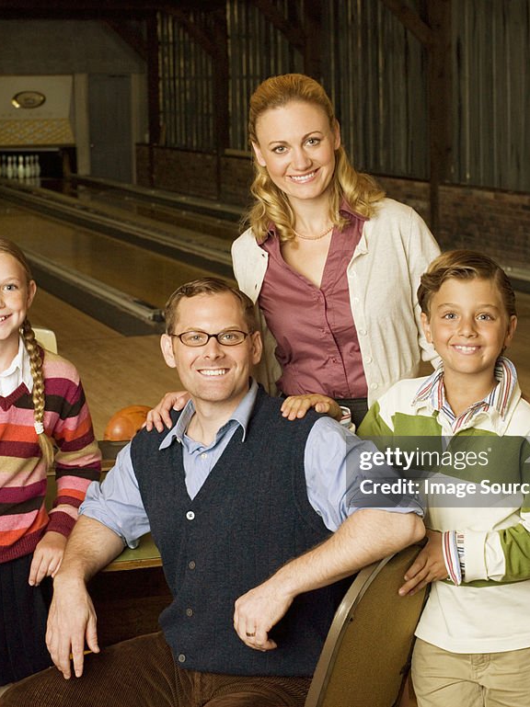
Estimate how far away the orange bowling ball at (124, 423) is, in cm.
319.1
